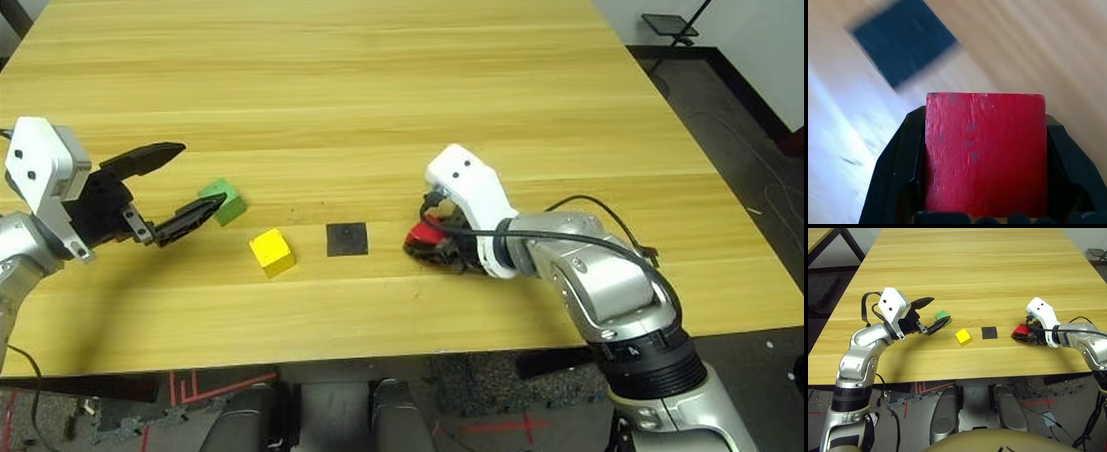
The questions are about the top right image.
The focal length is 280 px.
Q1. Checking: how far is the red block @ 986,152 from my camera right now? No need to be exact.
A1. I'd say 10 cm.

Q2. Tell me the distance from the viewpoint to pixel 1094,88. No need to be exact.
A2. Depth: 16 cm.

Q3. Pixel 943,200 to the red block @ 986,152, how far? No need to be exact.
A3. Somewhere around 2 cm.

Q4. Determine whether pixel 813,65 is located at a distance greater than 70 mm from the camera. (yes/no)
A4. yes

